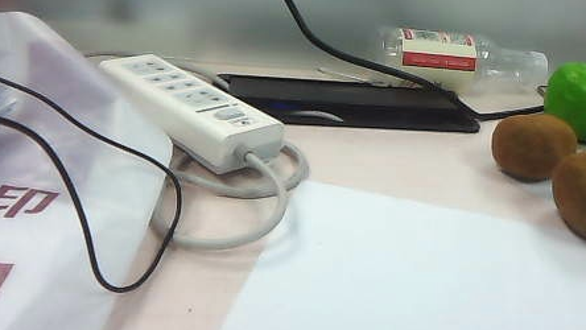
The fruit near (531, 144) has a width of 6.9 centimeters.
Given the fruit near (531, 144) and the plastic bottle, the farther one from the lens is the plastic bottle.
